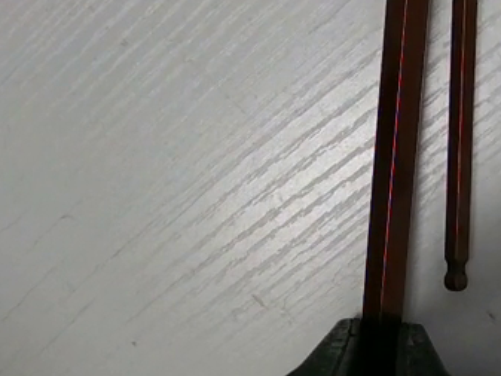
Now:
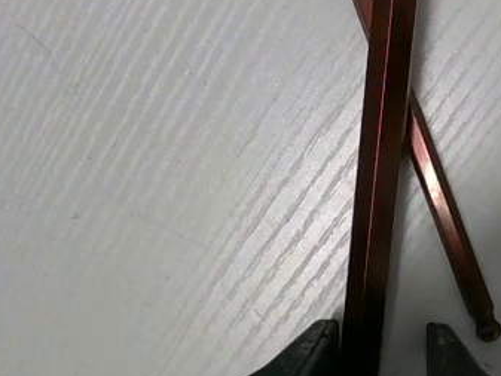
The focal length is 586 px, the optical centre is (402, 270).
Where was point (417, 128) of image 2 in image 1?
moved
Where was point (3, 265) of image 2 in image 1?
[33, 71]
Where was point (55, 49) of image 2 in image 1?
out of view
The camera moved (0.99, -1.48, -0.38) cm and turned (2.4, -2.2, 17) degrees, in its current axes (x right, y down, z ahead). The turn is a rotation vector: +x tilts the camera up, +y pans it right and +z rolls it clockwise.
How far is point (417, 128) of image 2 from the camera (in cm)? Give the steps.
Same point in image 1: it moved, so can't triangulate
Depth ≈ 14.4 cm
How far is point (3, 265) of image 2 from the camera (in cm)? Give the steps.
Same point in image 1: (33, 71)
Lens distortion: too large to triangulate
Depth ≈ 16.2 cm
